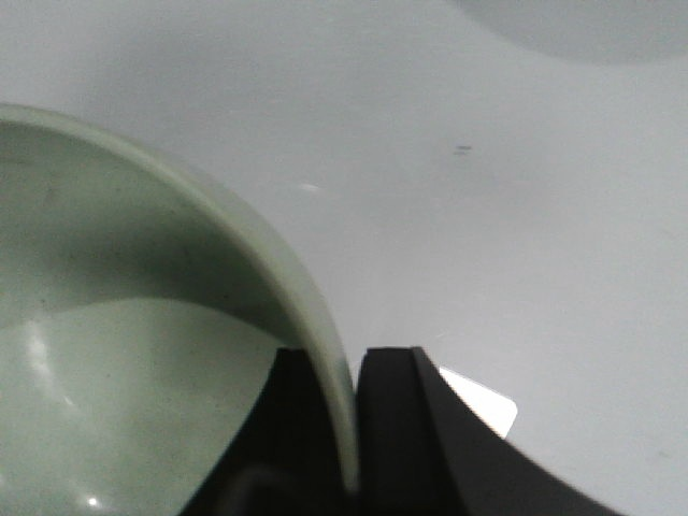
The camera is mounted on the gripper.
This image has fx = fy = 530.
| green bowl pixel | (129, 354) |
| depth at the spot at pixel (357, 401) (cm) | 10.1 |
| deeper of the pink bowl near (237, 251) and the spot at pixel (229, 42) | Not visible. |
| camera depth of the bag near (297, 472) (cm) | Can't see any bag. |
